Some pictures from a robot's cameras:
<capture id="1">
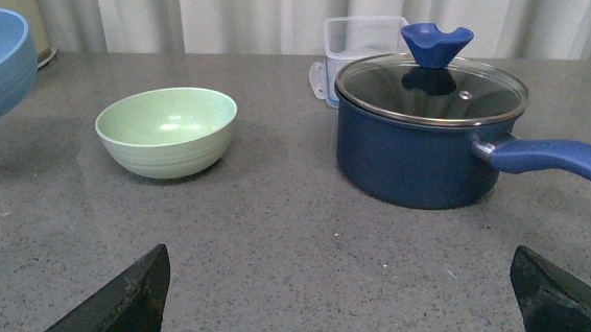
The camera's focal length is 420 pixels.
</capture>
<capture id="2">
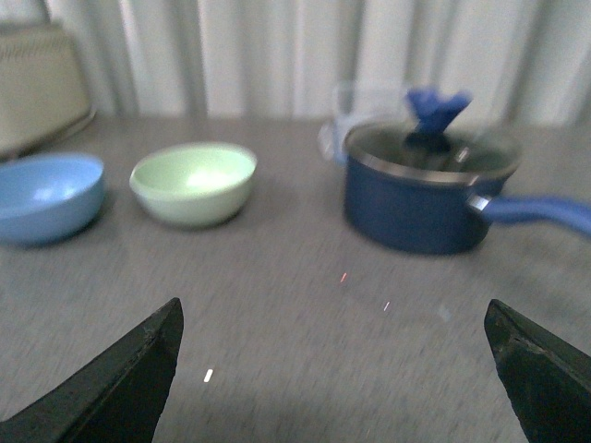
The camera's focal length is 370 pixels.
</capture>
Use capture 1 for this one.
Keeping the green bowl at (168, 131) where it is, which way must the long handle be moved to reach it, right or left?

left

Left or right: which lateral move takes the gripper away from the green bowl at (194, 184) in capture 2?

right

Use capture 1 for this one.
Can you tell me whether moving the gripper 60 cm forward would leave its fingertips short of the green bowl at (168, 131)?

no

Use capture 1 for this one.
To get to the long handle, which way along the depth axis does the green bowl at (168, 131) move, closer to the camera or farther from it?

closer

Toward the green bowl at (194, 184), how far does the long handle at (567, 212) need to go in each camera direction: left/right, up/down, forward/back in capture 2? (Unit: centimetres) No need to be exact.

32 left, 4 up, 22 forward

